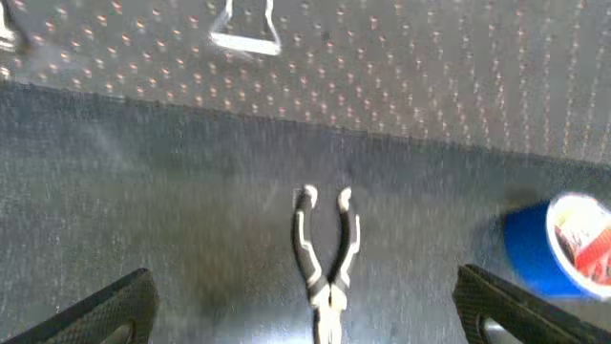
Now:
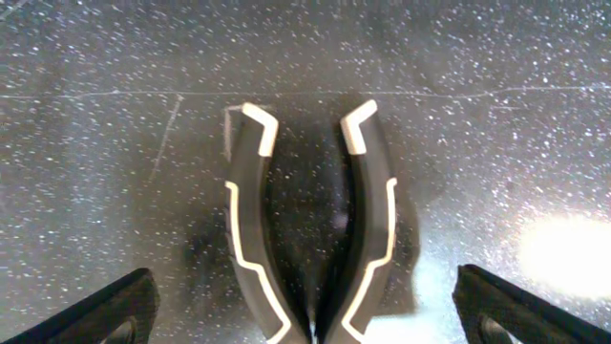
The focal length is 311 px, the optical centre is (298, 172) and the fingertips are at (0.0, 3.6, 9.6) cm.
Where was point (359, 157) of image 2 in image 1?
[346, 212]
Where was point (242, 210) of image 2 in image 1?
[304, 221]
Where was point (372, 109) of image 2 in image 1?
[350, 194]
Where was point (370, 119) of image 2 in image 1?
[349, 196]
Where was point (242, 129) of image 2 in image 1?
[305, 194]
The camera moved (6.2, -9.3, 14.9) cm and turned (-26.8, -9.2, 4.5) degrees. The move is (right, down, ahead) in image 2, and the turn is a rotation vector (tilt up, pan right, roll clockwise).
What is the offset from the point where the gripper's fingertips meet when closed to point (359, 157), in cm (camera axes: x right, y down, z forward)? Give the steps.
Match in image 1: (346, 212)
Lens distortion: small
Without the rotation = (346, 212) rotated by (26.8, 9.2, -4.5) degrees = (401, 54)
Shift in y = 54 - 157 = -103 px
Pixels from centre = 54 - 172 = -118 px
Depth = (focal length * move down - pixels from centre * move ahead) / shift = (311 * (-9.3) - (-118) * 14.9) / (-103) = (-2892.3 - (-1758.2)) / (-103) = -1134.1 / (-103) = 11.0 cm
Right of the camera = (x - centre x) * depth / focal length = (359 - 298) * 11.0 / 311 = 2.2 cm
Down from the camera = (y - centre y) * depth / focal length = (157 - 172) * 11.0 / 311 = -0.5 cm
Offset = (right, down, depth) - fingertips = (2.2, -0.5, 11.0) - (0.0, 3.6, 9.6) = (2.2, -4.1, 1.4) cm
Between the fingers? no
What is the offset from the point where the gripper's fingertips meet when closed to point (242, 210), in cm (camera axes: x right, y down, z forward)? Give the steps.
Match in image 1: (304, 221)
Lens distortion: small
Without the rotation = (304, 221) rotated by (26.8, 9.2, -4.5) degrees = (355, 68)
Shift in y = 68 - 210 = -142 px
Pixels from centre = 68 - 172 = -104 px
Depth = (focal length * move down - pixels from centre * move ahead) / shift = (311 * (-9.3) - (-104) * 14.9) / (-142) = (-2892.3 - (-1549.6)) / (-142) = -1342.7 / (-142) = 9.5 cm
Right of the camera = (x - centre x) * depth / focal length = (242 - 298) * 9.5 / 311 = -1.7 cm
Down from the camera = (y - centre y) * depth / focal length = (210 - 172) * 9.5 / 311 = 1.2 cm
Offset = (right, down, depth) - fingertips = (-1.7, 1.2, 9.5) - (0.0, 3.6, 9.6) = (-1.7, -2.4, -0.1) cm
Between the fingers? no
